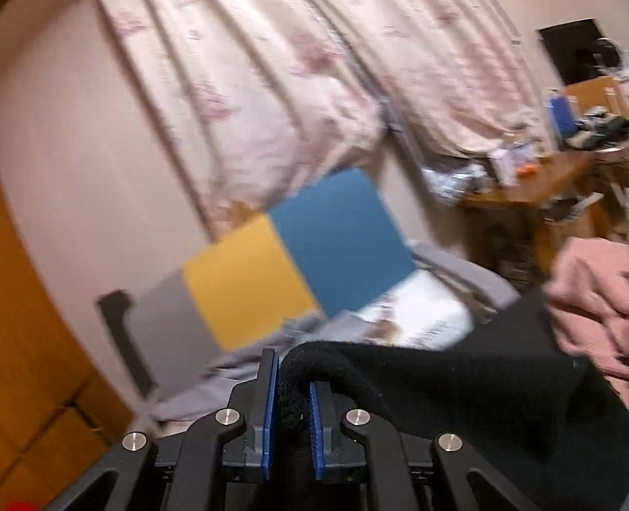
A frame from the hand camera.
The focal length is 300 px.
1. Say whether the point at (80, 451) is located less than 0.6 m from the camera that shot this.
No.
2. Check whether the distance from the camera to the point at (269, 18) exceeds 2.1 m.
No.
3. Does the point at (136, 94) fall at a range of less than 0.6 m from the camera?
No.
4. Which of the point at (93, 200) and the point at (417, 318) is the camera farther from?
The point at (93, 200).
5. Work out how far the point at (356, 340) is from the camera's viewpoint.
0.809 m.
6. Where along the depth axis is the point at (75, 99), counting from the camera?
1.018 m.
